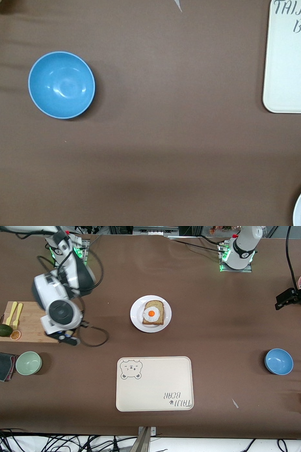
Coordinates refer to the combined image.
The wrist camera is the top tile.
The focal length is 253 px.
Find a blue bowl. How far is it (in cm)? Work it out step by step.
Pixel: (61, 85)
Endpoints: (28, 85), (95, 85)
Span in pixels = 95 - 28 = 67 px
Physical span ≈ 13.4 cm
Depth = focal length * physical span / span in pixels = 253 * 13.4 / 67 = 50.6 cm
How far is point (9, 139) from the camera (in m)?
0.571
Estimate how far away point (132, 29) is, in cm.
54.5
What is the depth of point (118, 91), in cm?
56.4
